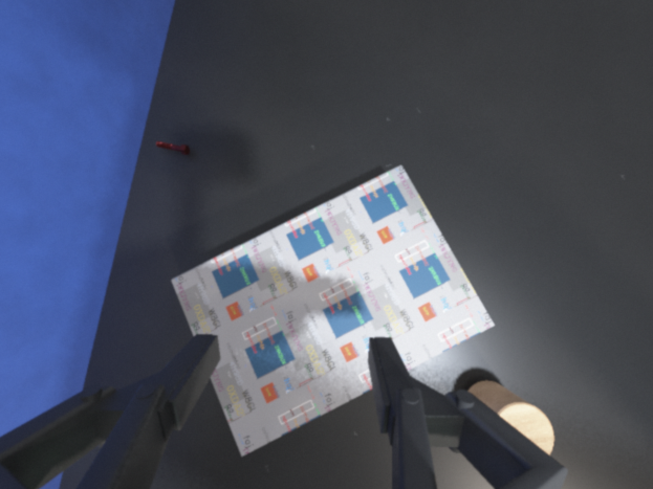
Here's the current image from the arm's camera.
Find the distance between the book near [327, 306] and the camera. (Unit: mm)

175

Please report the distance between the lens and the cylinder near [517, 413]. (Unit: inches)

6.1

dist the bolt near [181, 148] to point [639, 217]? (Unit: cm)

37.1

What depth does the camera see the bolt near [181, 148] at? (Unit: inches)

8.9

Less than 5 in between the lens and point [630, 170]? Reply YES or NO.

NO

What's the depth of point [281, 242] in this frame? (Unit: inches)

7.2

